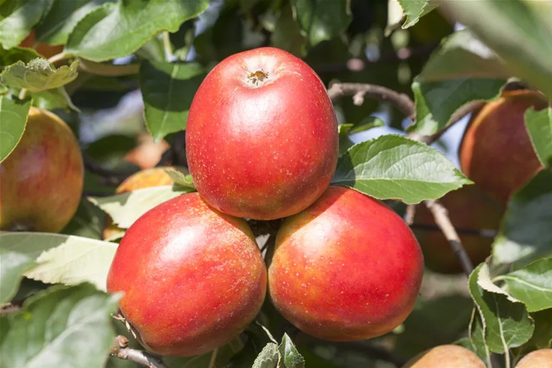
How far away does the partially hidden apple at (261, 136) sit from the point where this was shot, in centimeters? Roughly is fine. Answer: 38 centimeters
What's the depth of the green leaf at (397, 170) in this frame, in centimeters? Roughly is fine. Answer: 44 centimeters
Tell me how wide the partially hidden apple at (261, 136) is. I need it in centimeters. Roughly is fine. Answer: 7 centimeters
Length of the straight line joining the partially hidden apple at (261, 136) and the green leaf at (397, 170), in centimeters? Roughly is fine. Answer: 9 centimeters
